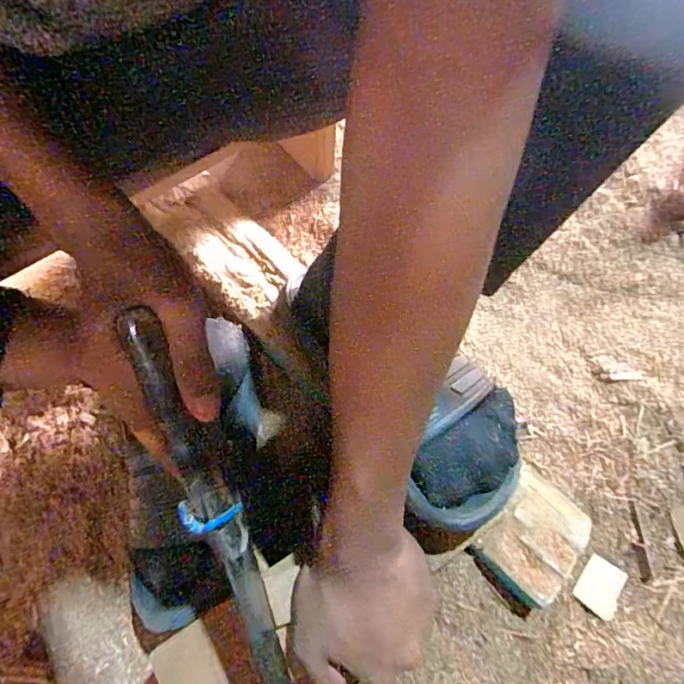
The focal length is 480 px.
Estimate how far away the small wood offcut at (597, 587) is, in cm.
40.9
